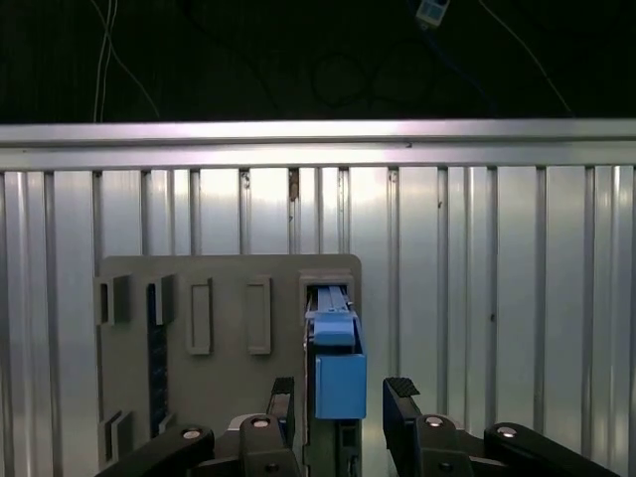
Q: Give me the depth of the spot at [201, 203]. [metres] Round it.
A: 0.32 metres
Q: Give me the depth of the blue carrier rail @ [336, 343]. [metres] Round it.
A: 0.16 metres
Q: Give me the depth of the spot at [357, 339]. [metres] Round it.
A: 0.17 metres
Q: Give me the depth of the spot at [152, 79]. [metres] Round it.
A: 1.13 metres
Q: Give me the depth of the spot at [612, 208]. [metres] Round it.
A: 0.32 metres
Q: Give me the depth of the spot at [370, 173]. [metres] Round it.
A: 0.32 metres
